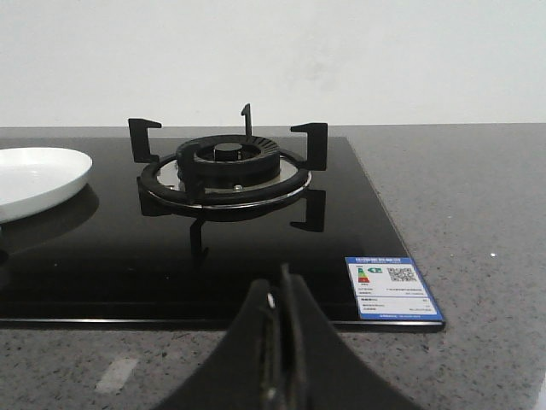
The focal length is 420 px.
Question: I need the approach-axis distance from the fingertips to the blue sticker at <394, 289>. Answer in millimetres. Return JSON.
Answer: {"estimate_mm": 128}

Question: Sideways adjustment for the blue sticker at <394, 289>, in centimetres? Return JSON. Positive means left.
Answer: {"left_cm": -7.3}

